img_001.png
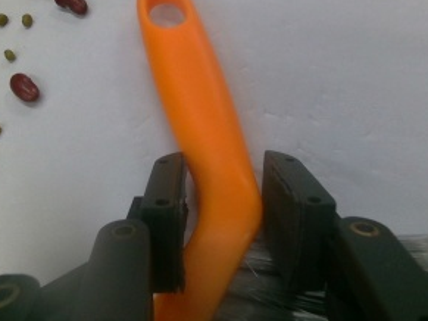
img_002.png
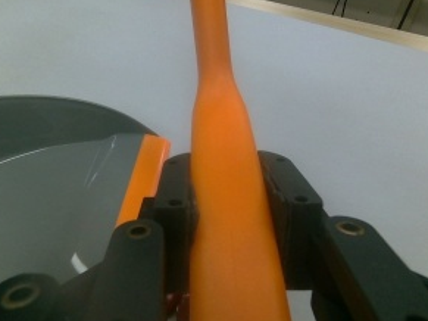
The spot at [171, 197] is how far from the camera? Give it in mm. 80 mm
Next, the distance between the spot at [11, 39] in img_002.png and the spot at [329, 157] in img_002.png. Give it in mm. 315 mm
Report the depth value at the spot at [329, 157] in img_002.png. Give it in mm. 203 mm
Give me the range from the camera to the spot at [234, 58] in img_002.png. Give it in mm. 292 mm
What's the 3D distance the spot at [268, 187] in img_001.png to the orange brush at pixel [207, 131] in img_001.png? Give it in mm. 23 mm
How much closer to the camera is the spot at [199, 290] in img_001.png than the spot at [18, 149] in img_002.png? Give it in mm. 109 mm
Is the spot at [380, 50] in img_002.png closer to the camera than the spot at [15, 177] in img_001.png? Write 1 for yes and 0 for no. 0
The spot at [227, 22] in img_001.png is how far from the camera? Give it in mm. 139 mm
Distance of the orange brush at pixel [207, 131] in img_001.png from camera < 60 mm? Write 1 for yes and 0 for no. 0
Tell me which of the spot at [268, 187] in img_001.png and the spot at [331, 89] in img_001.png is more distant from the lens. the spot at [331, 89] in img_001.png
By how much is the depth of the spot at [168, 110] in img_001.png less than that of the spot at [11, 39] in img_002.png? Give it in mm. 204 mm
